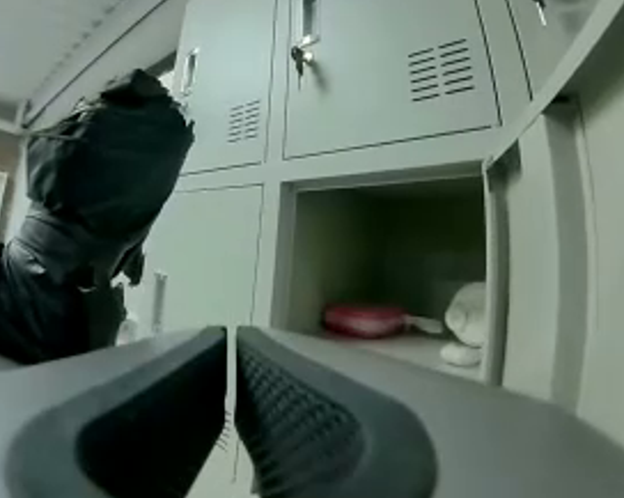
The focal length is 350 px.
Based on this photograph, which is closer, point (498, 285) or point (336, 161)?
point (498, 285)

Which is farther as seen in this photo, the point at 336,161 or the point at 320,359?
the point at 336,161

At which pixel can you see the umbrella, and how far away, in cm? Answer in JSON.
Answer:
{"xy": [90, 193], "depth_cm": 14.9}

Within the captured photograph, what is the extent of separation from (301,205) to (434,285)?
32.7cm

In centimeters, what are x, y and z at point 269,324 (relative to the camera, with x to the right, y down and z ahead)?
(-5.1, 9.6, 44.6)

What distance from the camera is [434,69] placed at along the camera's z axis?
0.338 m

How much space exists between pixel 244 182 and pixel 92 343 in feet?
1.179

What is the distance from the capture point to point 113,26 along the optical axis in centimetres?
188.4

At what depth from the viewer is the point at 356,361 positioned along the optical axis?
0.330 feet

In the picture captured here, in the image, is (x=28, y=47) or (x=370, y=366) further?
(x=28, y=47)

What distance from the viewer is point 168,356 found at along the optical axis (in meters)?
0.090

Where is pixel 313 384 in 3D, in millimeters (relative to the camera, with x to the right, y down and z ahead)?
(1, 33, 87)

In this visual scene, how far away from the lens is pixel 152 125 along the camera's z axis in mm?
164

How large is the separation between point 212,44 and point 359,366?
65.5 cm

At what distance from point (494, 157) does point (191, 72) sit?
1.870 feet

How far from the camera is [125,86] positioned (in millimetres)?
150

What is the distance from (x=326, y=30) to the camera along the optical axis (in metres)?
0.417

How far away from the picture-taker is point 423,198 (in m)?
0.660
